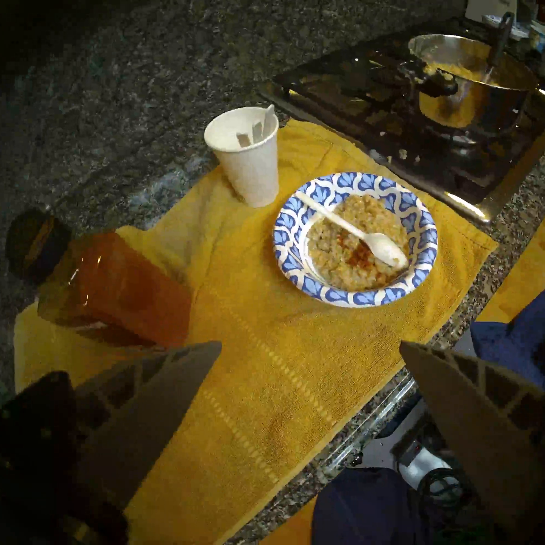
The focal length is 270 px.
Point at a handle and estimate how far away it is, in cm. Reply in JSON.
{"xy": [300, 195], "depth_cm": 32.5}
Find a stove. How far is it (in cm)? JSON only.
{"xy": [344, 91], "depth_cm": 48.2}
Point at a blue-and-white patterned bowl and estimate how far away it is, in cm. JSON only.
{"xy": [330, 190], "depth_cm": 34.2}
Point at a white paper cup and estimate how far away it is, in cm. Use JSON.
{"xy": [249, 167], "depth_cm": 30.2}
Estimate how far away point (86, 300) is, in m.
0.17
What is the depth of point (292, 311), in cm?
29.8
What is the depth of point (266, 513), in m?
0.21
